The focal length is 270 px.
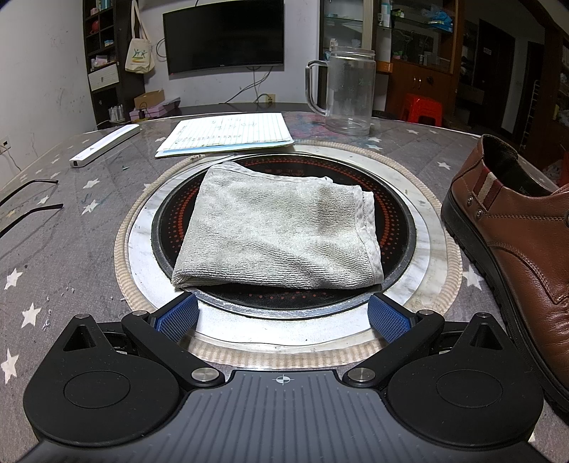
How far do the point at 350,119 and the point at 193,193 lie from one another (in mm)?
267

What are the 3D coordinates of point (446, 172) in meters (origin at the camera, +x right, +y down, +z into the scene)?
(0.218, -0.083, 0.300)

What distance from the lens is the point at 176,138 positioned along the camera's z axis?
1.189ft

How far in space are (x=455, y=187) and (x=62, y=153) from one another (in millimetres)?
642

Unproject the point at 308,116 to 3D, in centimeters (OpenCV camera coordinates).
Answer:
(4.8, -21.8, 45.8)

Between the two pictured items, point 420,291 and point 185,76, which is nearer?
point 420,291

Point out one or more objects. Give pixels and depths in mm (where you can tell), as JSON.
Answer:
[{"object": "brown leather shoe", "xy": [515, 242]}, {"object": "handle", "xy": [309, 87], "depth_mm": 390}, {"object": "white bar", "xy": [102, 145], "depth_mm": 350}, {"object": "round hotplate", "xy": [398, 227], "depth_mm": 214}, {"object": "folded grey towel", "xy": [278, 238], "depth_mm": 182}]

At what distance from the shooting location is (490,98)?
118.41 inches

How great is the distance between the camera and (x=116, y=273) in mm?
161

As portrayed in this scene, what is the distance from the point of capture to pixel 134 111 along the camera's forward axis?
178.0 centimetres

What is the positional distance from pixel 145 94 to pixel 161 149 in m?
2.111

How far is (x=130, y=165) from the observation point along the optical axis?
0.302 m

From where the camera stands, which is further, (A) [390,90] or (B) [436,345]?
(A) [390,90]

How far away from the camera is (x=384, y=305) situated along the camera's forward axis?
0.122 meters

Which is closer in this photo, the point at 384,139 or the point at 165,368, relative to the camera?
the point at 165,368

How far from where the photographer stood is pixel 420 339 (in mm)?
72

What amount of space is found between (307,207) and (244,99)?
87.24 inches

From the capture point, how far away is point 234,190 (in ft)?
0.747
